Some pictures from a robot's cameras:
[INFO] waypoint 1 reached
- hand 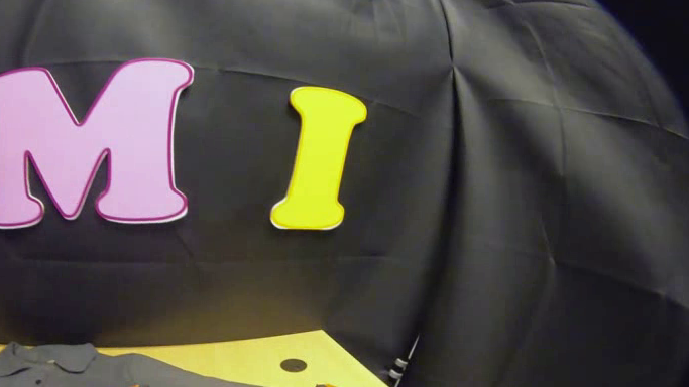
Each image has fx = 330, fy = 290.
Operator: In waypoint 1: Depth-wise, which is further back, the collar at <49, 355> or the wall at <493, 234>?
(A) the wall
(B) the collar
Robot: (A)
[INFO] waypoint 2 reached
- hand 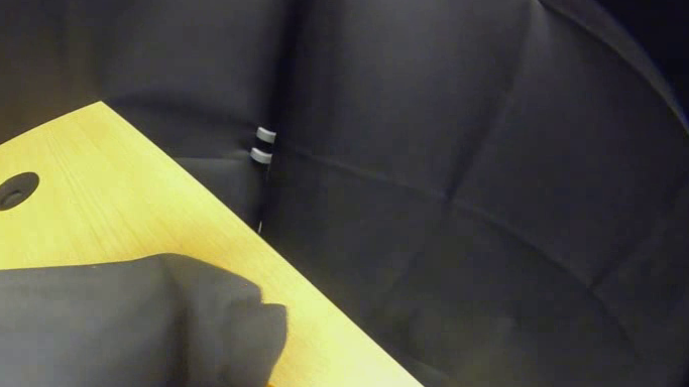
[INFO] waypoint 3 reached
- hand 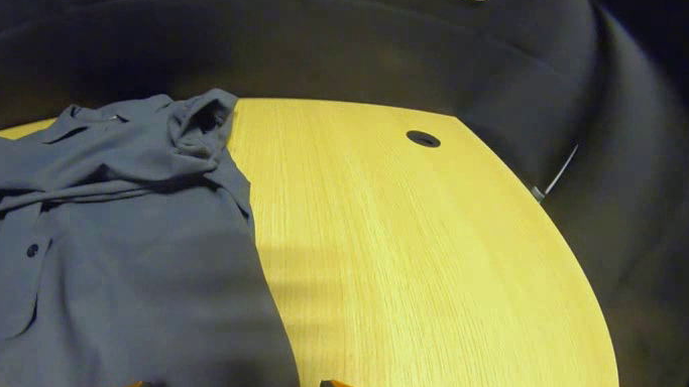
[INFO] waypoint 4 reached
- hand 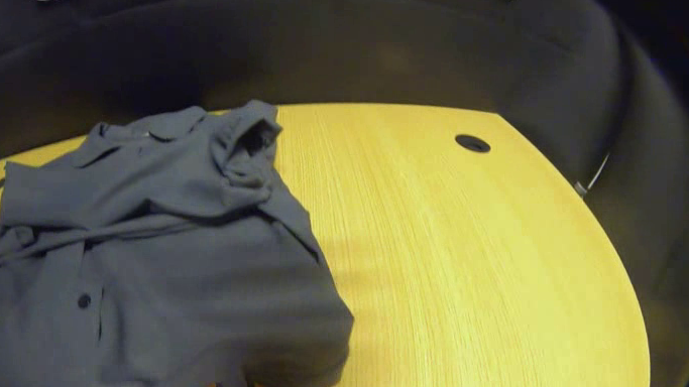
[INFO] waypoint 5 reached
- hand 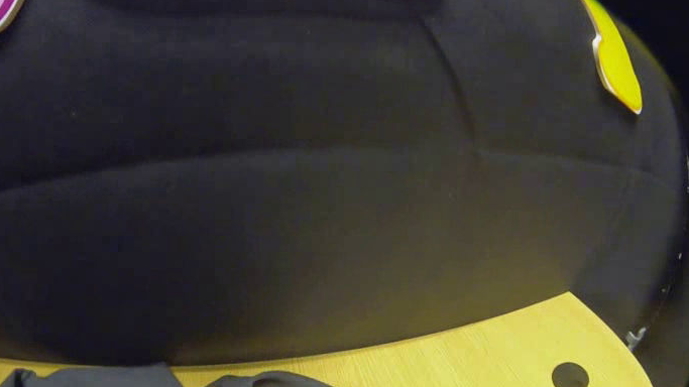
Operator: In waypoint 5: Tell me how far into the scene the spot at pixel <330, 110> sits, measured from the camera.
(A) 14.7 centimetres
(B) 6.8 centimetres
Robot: (A)
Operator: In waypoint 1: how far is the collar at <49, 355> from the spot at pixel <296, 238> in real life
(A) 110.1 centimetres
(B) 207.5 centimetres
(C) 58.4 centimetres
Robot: (C)
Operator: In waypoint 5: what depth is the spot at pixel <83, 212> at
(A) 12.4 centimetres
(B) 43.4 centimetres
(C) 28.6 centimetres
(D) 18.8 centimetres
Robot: (A)
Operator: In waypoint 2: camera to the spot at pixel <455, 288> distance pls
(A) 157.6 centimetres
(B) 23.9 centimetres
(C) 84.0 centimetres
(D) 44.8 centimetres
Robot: (D)
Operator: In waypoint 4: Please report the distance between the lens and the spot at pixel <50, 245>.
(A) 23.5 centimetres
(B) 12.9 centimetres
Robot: (A)
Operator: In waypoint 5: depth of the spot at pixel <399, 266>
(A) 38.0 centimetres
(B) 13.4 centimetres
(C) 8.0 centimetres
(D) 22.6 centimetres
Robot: (D)
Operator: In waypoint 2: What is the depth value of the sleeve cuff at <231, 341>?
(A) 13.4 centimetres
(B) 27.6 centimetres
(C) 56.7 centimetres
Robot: (A)
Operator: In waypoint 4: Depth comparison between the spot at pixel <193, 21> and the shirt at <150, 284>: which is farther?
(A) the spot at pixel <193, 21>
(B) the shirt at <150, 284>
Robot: (A)
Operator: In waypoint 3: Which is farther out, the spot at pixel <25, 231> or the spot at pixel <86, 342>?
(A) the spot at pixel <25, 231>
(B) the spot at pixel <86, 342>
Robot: (A)
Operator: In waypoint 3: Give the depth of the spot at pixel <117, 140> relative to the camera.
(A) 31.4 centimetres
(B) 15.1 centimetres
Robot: (A)
